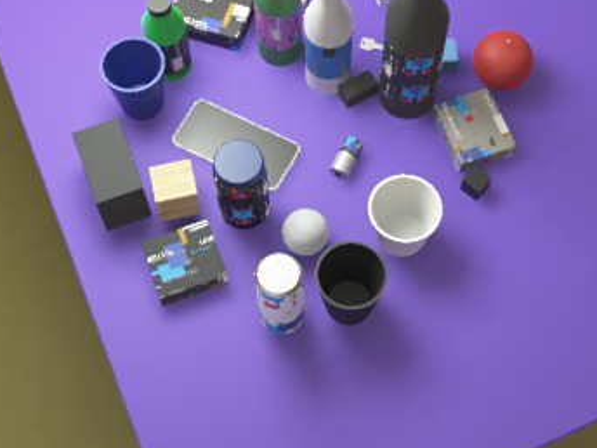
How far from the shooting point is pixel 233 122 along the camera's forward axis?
144.6 centimetres

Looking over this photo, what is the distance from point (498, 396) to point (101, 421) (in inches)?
33.35

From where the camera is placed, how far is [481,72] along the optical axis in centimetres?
142.9

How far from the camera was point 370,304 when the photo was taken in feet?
4.126

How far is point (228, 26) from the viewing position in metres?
1.474

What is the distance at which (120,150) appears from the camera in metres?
1.350

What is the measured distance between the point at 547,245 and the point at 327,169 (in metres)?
0.294

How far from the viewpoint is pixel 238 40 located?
1.478m

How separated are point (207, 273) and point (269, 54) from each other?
12.46 inches

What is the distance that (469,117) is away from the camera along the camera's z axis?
142.4 cm

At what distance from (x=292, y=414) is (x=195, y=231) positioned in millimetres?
248

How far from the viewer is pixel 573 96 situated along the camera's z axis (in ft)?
4.804

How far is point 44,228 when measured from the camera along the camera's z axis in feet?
6.778

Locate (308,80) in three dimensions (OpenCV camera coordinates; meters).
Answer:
(0.012, -0.189, 1.468)

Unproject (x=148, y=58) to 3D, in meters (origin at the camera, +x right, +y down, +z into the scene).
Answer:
(-0.191, -0.211, 1.425)

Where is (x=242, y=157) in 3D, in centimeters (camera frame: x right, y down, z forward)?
(-6.5, -7.7, 128.8)
